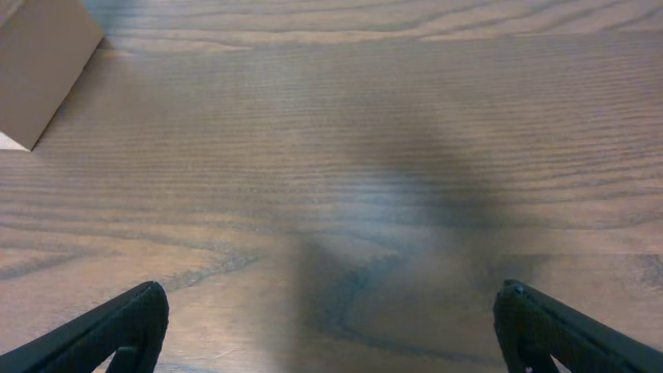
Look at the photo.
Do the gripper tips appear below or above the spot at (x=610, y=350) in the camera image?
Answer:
Above
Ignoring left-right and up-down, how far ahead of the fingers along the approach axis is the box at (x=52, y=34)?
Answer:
Roughly 8.3 in
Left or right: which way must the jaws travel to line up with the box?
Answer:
Left
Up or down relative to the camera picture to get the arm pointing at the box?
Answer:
Up
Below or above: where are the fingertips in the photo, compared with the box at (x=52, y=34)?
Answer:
Below
